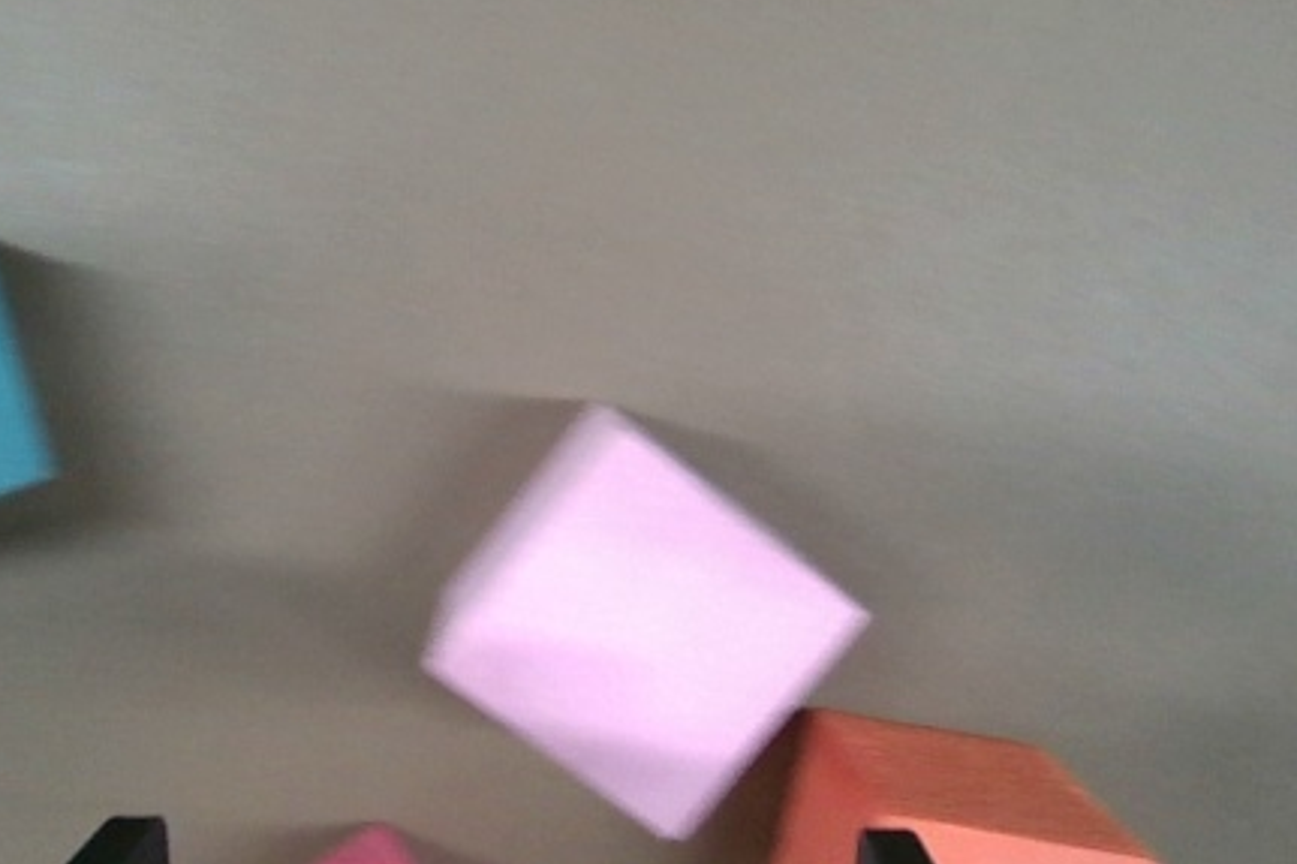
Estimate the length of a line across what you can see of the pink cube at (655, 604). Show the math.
Real span ≈ 5.9 cm
Endpoints: (541, 748), (732, 508)
Apparent span = √((732 - 541)² + (748 - 508)²) = 307 px
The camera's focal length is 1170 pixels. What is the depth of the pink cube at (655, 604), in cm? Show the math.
Distance from the camera = focal length · real span / apparent span = 1170 · 5.9 / 307 = 22.5 cm
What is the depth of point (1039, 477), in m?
0.284
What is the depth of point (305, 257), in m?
0.270
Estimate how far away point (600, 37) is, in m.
0.267
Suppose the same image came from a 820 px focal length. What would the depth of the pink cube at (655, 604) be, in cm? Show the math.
Distance from the camera = focal length · real span / apparent span = 820 · 5.9 / 307 = 15.8 cm
